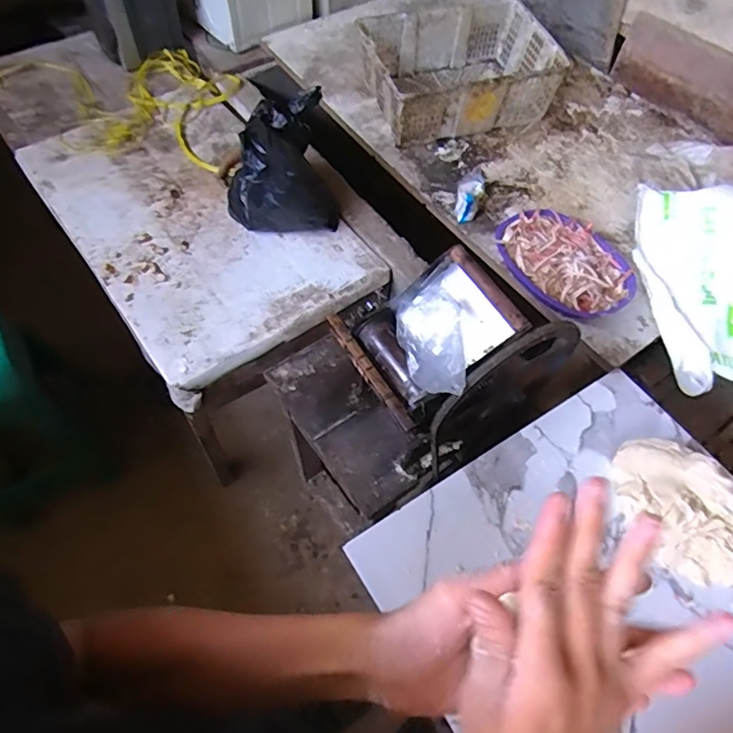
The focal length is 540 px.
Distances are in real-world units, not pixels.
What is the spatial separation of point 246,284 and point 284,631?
92.9 cm

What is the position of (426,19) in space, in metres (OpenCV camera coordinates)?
(0.164, -0.946, 1.469)

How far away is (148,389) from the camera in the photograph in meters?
1.589

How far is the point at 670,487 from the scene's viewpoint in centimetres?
67.5

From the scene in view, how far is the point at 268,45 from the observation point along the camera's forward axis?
1.617 metres

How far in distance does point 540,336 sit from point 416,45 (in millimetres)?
1192

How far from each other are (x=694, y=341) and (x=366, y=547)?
31.63 inches

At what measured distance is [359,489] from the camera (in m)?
0.937

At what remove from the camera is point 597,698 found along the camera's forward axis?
0.863 feet

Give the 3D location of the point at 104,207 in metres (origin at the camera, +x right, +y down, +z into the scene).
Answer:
(-0.621, -0.378, 1.276)

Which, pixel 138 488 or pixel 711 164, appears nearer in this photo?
pixel 711 164

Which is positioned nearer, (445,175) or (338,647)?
(338,647)

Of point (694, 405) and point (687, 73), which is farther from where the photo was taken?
point (687, 73)

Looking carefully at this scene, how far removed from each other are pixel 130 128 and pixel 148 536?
1108 millimetres

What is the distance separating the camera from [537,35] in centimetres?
143.8

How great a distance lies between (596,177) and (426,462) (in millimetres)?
903

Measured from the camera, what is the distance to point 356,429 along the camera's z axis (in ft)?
3.265

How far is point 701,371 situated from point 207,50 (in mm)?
1658

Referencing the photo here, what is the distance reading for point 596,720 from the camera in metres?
0.264

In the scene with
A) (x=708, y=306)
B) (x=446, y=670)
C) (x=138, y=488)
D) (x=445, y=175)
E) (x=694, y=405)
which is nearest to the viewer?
(x=446, y=670)

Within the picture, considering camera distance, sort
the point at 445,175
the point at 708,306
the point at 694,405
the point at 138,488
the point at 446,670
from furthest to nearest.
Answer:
the point at 138,488
the point at 445,175
the point at 694,405
the point at 708,306
the point at 446,670

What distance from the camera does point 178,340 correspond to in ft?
3.603

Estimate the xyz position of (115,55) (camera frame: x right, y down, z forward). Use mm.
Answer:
(-748, -930, 1607)
